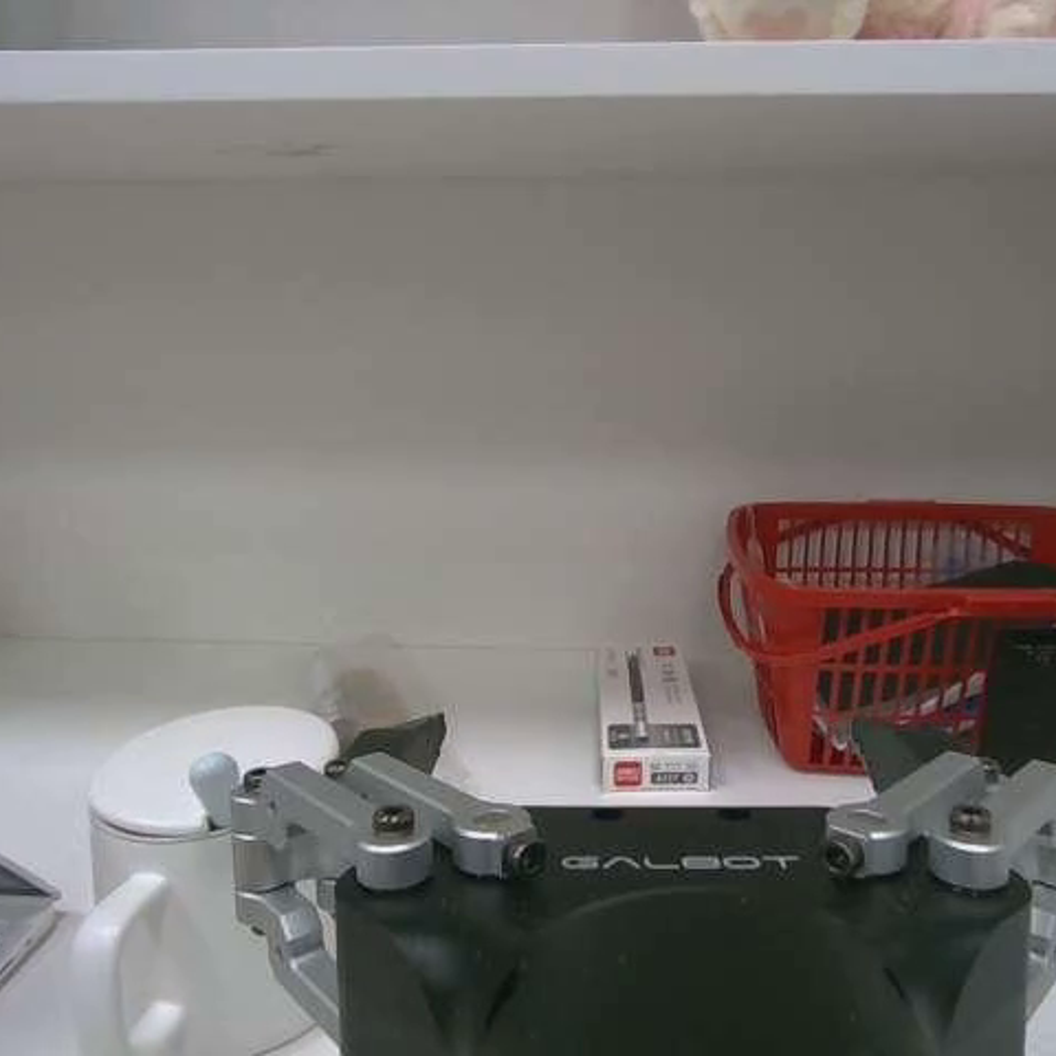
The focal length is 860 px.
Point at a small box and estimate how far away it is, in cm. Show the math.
Position in the image: (654, 749)
Edges: (601, 721), (698, 717)
Size in pixels = √((698 − 601)² + (721 − 717)²) = 97 px
Actual size ≈ 5.6 cm
Depth = focal length × actual size ÷ size in pixels = 860 × 5.6 ÷ 97 = 49.6 cm
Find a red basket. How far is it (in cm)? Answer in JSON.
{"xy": [870, 617], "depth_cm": 43.9}
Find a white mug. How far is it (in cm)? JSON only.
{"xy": [170, 977], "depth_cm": 28.5}
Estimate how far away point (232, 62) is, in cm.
31.6
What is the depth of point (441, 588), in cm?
63.4
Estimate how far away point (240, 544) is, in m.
0.632
